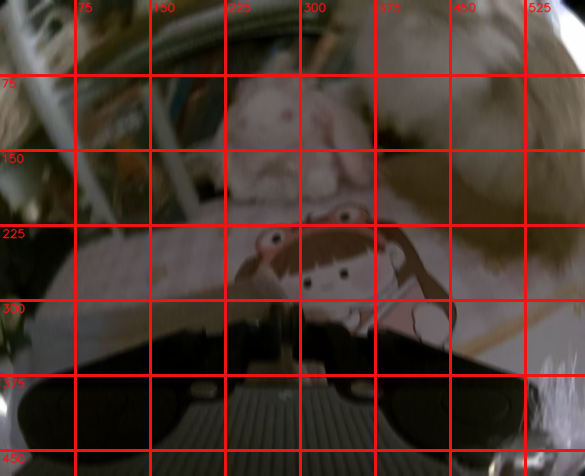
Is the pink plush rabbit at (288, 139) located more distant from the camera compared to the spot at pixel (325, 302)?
Yes
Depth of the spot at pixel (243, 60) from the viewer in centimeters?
Roughly 37.9cm
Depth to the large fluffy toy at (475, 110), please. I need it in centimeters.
Roughly 16.9cm
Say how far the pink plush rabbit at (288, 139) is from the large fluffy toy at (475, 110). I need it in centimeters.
Roughly 21.8cm
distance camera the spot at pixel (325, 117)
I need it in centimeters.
Roughly 30.2cm
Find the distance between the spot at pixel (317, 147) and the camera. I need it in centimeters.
Roughly 32.2cm
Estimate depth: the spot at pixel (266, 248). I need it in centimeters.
Roughly 32.0cm
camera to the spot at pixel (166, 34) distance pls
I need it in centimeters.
Roughly 25.7cm
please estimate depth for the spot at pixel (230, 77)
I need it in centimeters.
Roughly 39.9cm
